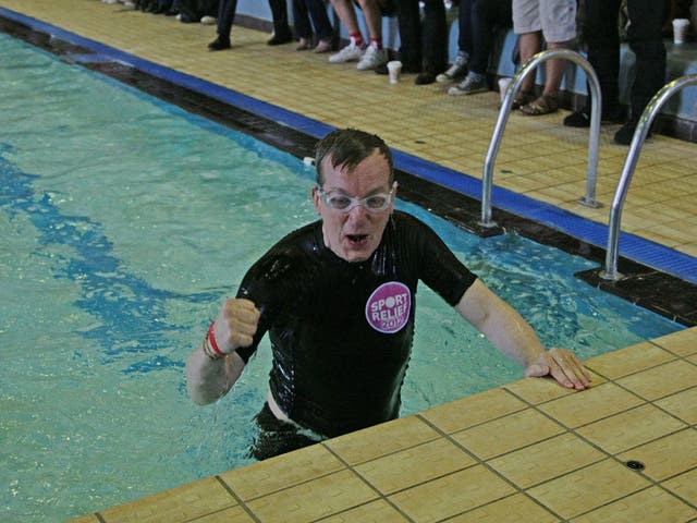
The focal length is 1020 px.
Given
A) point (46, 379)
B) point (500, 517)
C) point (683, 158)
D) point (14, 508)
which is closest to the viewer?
point (500, 517)

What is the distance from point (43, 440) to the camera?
3.82m

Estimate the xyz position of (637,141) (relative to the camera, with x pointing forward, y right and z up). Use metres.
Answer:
(4.31, 1.22, 0.51)

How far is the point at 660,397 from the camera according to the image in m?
2.63

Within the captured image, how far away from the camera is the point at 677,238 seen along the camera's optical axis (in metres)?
4.93

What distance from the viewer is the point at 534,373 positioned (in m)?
2.73

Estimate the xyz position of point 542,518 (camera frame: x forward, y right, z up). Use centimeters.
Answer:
(208, 40, -52)

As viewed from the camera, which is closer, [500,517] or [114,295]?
[500,517]

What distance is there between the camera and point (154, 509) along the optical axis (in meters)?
2.12

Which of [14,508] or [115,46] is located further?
[115,46]

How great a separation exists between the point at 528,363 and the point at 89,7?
1238cm

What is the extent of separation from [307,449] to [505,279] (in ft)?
8.95

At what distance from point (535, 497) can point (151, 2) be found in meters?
12.2

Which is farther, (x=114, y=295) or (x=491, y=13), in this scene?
(x=491, y=13)

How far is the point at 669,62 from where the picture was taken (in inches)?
275

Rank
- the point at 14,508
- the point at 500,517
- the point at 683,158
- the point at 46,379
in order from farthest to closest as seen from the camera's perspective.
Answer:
the point at 683,158, the point at 46,379, the point at 14,508, the point at 500,517

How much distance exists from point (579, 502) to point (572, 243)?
2.97m

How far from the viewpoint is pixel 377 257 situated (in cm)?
272

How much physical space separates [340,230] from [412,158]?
3.90 meters

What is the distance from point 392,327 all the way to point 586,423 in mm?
570

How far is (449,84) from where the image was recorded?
852 cm

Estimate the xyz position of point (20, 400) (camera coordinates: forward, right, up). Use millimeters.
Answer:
(4074, -1309, -554)

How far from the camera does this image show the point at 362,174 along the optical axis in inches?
98.7
